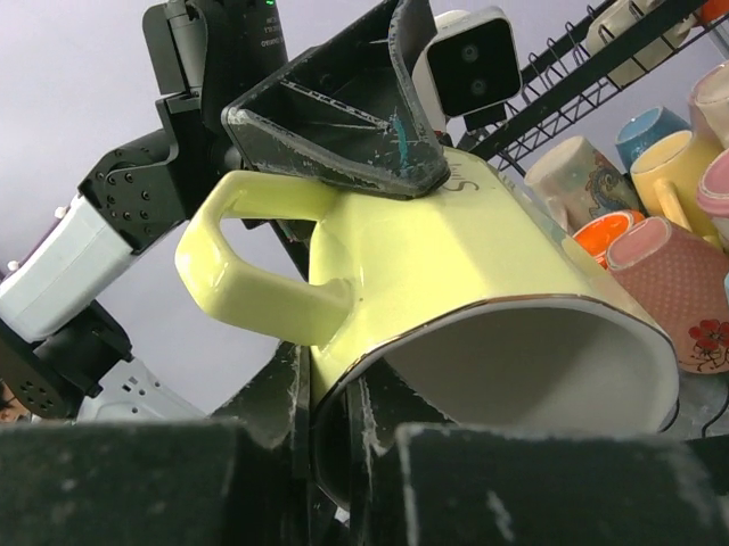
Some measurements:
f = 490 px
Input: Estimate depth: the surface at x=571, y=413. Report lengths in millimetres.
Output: 143 millimetres
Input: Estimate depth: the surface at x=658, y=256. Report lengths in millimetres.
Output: 350 millimetres
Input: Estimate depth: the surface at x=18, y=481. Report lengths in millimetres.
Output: 31 millimetres
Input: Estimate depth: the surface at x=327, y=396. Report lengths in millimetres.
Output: 88 millimetres
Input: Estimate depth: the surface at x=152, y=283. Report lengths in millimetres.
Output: 732 millimetres
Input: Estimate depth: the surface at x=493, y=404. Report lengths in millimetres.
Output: 153 millimetres
